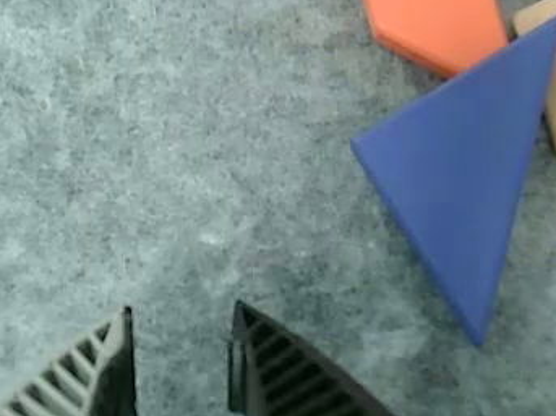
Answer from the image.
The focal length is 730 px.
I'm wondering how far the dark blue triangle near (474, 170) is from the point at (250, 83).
That's roughly 5.2cm.
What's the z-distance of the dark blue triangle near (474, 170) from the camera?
The depth is 14.7cm.
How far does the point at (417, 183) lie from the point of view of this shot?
14.8cm, roughly.
